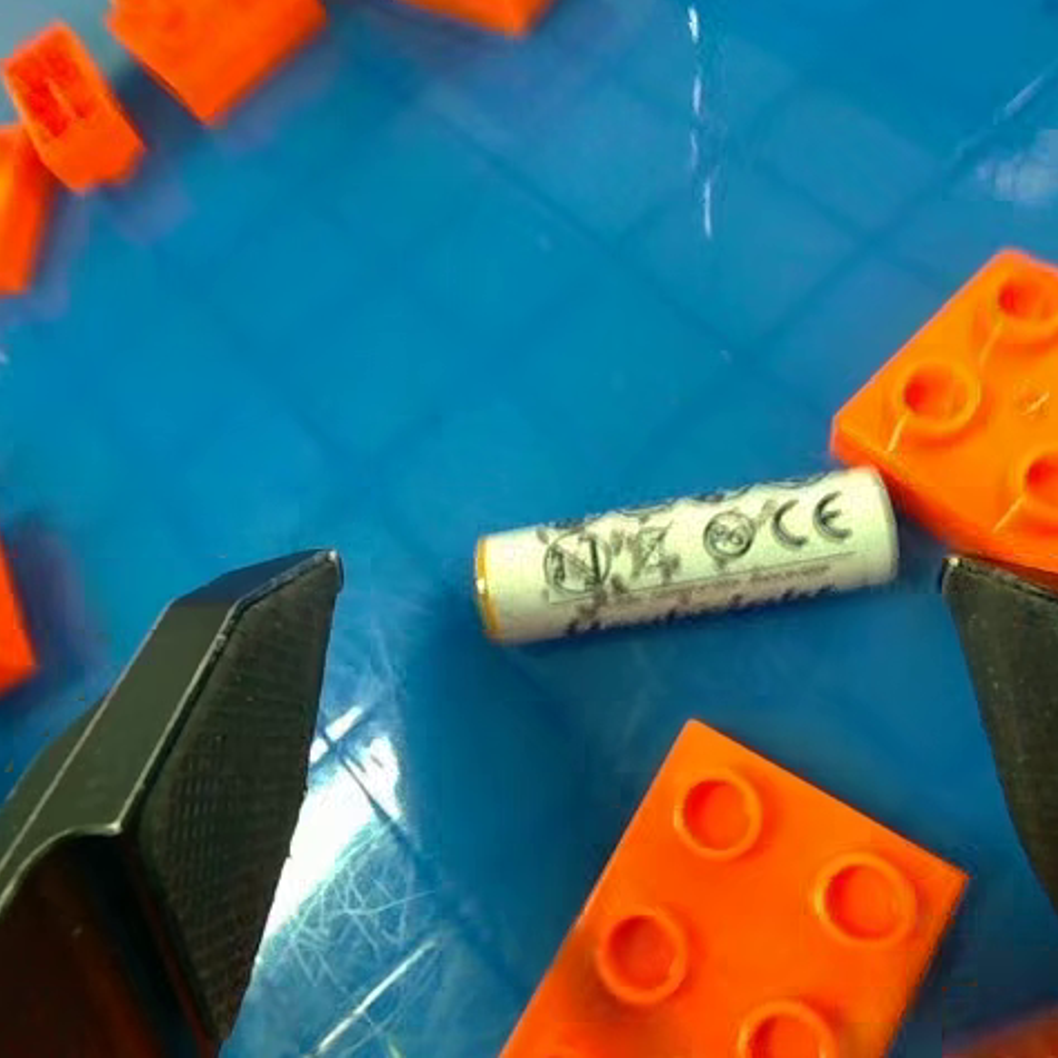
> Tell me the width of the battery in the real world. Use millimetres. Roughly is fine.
14 mm
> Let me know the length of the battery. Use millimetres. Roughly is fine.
Around 48 mm, longest side.
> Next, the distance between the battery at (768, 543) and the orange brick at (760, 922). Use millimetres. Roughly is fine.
Looks like 40 mm.
